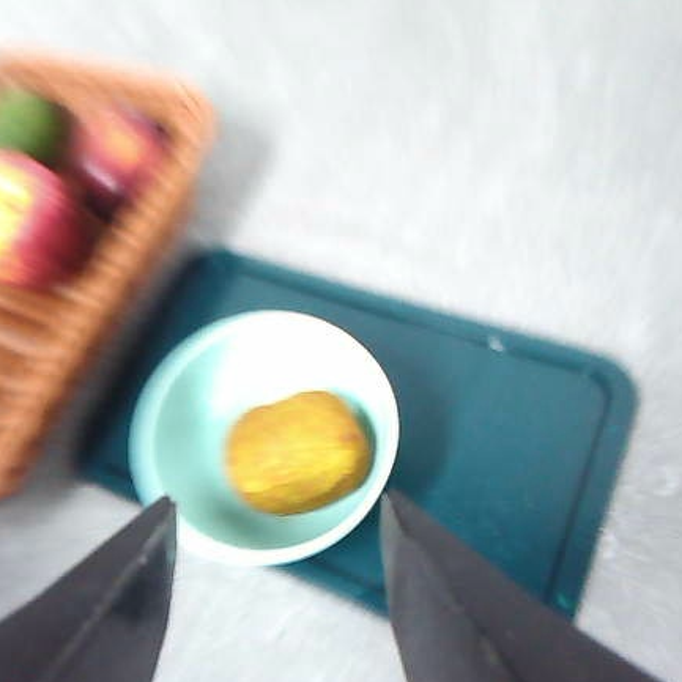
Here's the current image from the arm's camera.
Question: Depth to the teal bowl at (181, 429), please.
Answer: approx. 35.7 cm

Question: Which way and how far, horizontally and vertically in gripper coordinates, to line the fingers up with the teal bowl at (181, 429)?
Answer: 4.8 cm left and 9.6 cm down

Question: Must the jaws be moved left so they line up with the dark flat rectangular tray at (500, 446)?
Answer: no

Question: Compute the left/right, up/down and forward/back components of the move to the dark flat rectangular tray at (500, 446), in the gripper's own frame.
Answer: 11.2 cm right, 10.4 cm down and 21.1 cm forward

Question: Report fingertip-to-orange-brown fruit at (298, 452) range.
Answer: approx. 20.7 cm

